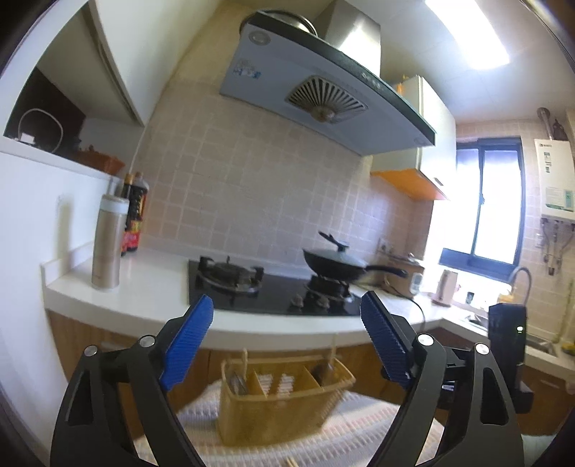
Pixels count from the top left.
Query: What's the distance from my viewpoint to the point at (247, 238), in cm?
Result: It's 99.8 cm away.
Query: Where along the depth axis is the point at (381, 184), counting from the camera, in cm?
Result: The point at (381, 184) sits about 131.0 cm away.
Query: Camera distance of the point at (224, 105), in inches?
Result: I'd say 33.4 in.
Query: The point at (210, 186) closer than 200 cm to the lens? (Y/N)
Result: Y
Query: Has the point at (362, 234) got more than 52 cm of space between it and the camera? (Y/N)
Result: Y
